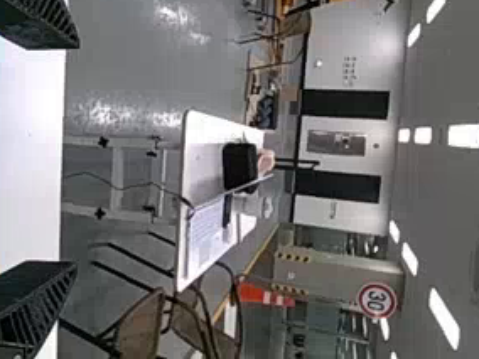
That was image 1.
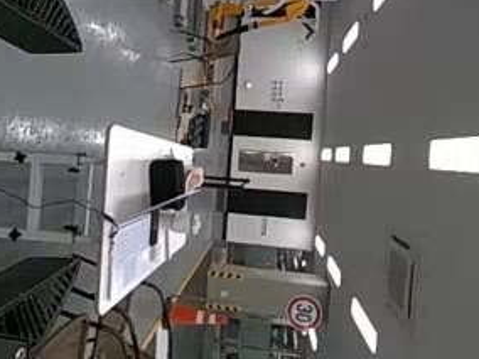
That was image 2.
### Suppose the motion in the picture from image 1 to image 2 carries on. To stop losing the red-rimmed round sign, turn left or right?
left

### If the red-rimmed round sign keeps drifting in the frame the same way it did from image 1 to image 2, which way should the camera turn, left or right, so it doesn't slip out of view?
left

